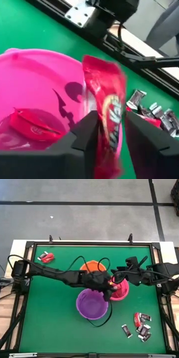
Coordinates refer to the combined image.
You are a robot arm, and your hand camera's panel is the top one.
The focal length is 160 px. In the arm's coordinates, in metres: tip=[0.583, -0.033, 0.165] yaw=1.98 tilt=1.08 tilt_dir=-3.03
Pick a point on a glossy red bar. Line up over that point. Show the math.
Glossy red bar: at (105, 119)
Where the gripper would land: (113, 118)
Gap right in the image ≈ -0.014 m
Gap up in the image ≈ -0.009 m
Image right, in the arm's axes = (cos(yaw), sin(yaw)) = (cos(1.98), sin(1.98)) = (-0.398, 0.917)
Image up, in the arm's axes = (-sin(yaw), cos(yaw)) = (-0.917, -0.398)
Move = gap right * image right + gap up * image up = -0.014 * (-0.398, 0.917) + (-0.009) * (-0.917, -0.398) = (0.014, -0.009) m
Goal = tip + move = (0.583, -0.033) + (0.014, -0.009) = (0.597, -0.042) m
Length of the move = sqrt(0.014^2 + (-0.009)^2) = 0.017 m
Lined up before the move (within 0.02 m)? 0.017 < 0.02, so yes
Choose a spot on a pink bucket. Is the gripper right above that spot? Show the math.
Pink bucket: at (13, 94)
Where the gripper would land: (113, 118)
Gap right in the image ≈ -0.073 m
Gap up in the image ≈ 0.063 m
Image right, in the arm's axes = (cos(yaw), sin(yaw)) = (cos(1.98), sin(1.98)) = (-0.398, 0.917)
Image up, in the arm's axes = (-sin(yaw), cos(yaw)) = (-0.917, -0.398)
Move = gap right * image right + gap up * image up = -0.073 * (-0.398, 0.917) + 0.063 * (-0.917, -0.398) = (-0.029, -0.092) m
Goal = tip + move = (0.583, -0.033) + (-0.029, -0.092) = (0.554, -0.125) m
Length of the move = sqrt((-0.029)^2 + (-0.092)^2) = 0.096 m
Lined up (within 0.02 m)? 0.096 >= 0.02, so no
